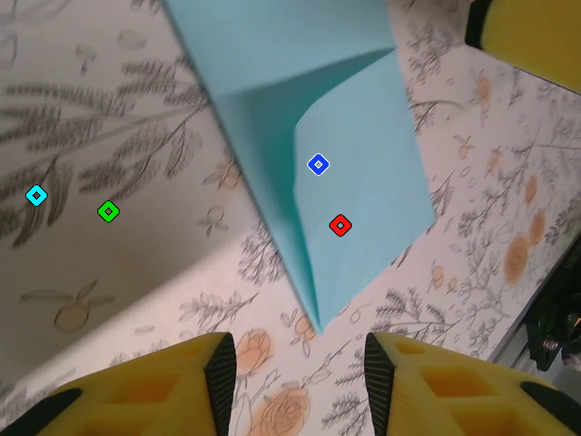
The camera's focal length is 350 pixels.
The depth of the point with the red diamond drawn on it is 15.8 cm.
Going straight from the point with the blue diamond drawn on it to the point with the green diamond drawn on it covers 8.1 cm.
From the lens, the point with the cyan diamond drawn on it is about 9.3 cm away.
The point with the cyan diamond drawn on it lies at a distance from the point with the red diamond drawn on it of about 11.1 cm.
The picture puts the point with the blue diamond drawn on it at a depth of 14.7 cm.
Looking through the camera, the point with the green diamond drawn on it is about 10.3 cm away.
